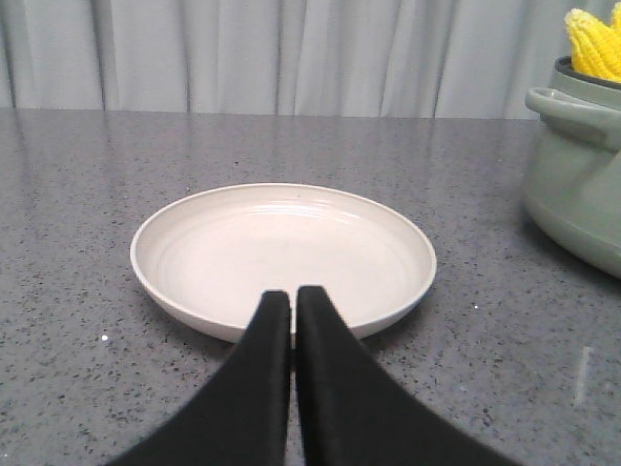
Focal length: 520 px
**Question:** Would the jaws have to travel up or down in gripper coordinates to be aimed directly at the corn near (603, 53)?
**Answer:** In the tool frame, pointing straight at the corn near (603, 53) requires the gripper to move up.

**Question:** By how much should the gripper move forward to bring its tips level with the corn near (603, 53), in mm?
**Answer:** 280 mm from the fingertips.

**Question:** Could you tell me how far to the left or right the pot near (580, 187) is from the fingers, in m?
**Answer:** It's 0.201 m to the right.

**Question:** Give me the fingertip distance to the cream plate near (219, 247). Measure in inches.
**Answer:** I'd put it at 10.3 in.

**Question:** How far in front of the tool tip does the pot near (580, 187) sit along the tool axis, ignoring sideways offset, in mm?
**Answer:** 230 mm forward.

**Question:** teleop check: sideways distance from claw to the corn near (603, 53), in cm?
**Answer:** Close to 22.7 cm to the right.

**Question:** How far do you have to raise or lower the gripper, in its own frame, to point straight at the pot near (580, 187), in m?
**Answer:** The TCP, moving up or down in gripper coordinates to center on the pot near (580, 187), needs to go 0.057 m down.

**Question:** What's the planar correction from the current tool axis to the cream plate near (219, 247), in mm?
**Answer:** It's 48 mm to the left and 105 mm down in the gripper's frame.

